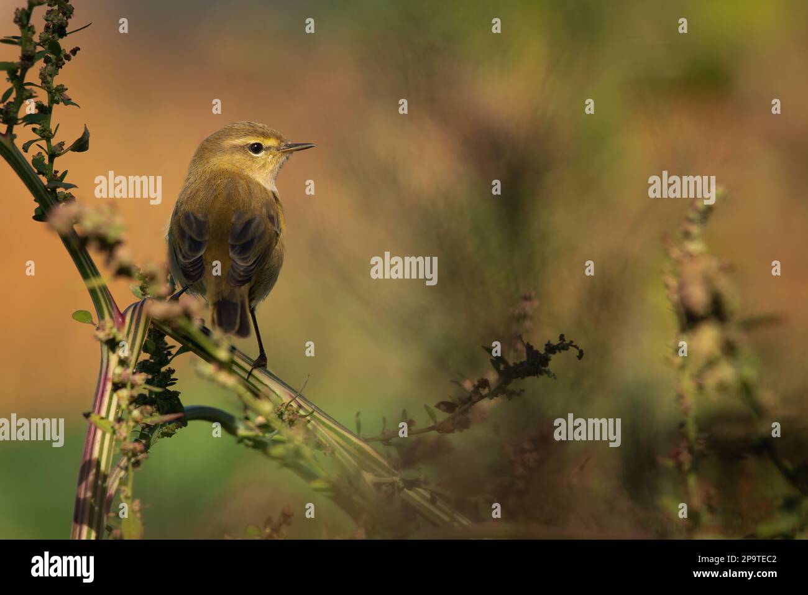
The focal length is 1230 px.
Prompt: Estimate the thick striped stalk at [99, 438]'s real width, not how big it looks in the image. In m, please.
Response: My estimate is 0.012 m.

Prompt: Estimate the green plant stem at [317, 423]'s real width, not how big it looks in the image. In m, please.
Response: My estimate is 0.009 m.

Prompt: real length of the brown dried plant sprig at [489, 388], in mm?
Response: Around 105 mm long.

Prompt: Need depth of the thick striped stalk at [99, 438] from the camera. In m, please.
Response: That's 0.517 m.

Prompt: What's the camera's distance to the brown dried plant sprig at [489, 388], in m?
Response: 0.577 m from the camera.

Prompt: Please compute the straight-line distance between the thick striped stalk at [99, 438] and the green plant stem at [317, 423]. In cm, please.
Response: Approximately 9.2 cm.

